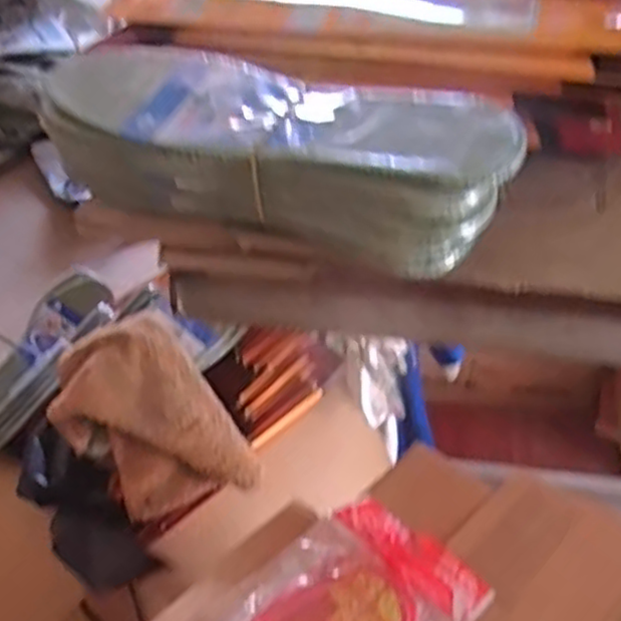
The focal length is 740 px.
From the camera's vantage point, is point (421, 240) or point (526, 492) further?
point (526, 492)

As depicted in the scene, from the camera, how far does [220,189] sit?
32.3cm

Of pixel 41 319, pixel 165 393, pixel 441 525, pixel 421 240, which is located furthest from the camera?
pixel 41 319

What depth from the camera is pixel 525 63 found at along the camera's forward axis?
35.7 centimetres

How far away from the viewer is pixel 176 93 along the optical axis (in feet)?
1.10

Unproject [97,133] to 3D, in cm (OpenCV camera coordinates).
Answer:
(-9.5, -7.9, 32.9)

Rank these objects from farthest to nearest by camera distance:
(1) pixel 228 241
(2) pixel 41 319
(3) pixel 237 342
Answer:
(2) pixel 41 319 > (3) pixel 237 342 > (1) pixel 228 241

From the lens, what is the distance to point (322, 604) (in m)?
0.44

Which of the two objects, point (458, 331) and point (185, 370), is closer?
point (458, 331)

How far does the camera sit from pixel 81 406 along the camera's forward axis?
0.67 m

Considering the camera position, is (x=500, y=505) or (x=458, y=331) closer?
(x=458, y=331)

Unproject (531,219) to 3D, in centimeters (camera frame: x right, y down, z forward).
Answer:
(9.8, -4.0, 33.0)

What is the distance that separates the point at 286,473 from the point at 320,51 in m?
0.56

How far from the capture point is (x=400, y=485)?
55.1 cm

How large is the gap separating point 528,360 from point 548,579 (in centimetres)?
56.8

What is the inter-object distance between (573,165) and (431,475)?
0.28 m

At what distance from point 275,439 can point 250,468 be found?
118mm

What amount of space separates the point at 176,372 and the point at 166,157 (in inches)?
16.47

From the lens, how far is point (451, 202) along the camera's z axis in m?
0.29

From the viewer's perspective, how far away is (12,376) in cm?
88.1

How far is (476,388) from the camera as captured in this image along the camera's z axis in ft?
3.52

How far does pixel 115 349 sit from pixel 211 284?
1.267 feet

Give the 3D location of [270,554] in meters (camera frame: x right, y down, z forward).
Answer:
(-0.027, 0.163, 0.497)
